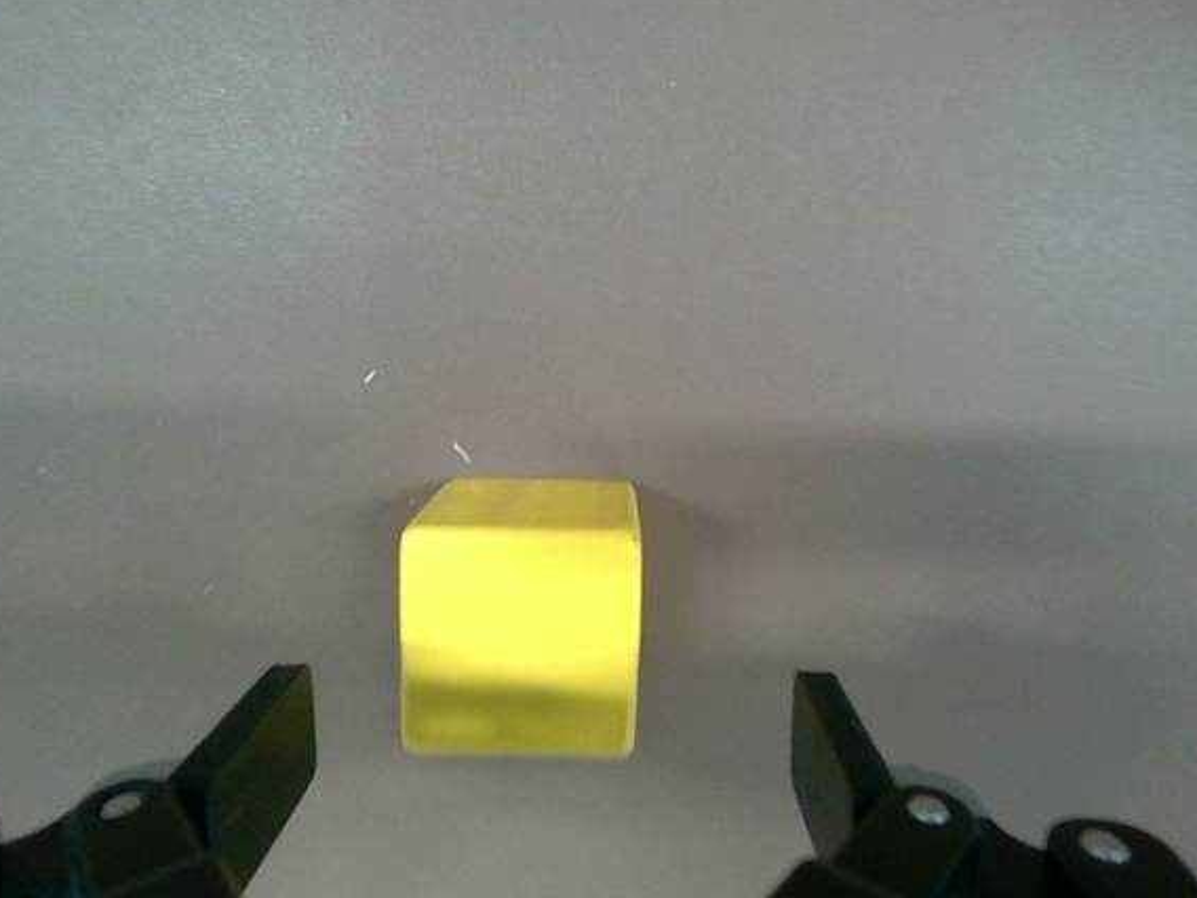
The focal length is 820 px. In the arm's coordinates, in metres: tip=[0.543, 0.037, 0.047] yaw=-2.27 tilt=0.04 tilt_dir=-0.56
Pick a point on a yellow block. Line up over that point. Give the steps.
Yellow block: at (519, 614)
Spot straight below the gripper: (561, 687)
Error right in the picture ≈ -0.008 m
Error up in the picture ≈ 0.016 m
Picture right, in the arm's axes = (cos(yaw), sin(yaw)) = (cos(-2.27), sin(-2.27)) = (-0.644, -0.765)
Picture up, in the arm's axes = (-sin(yaw), cos(yaw)) = (0.765, -0.644)
Move = error right × picture right + error up × picture up = -0.008 × (-0.644, -0.765) + 0.016 × (0.765, -0.644) = (0.017, -0.004) m
Target = tip + move = (0.543, 0.037) + (0.017, -0.004) = (0.560, 0.033) m
Length of the move = √(0.017² + (-0.004)²) = 0.017 m
Lined up before the move (within 0.02 m)? 0.017 < 0.02, so yes
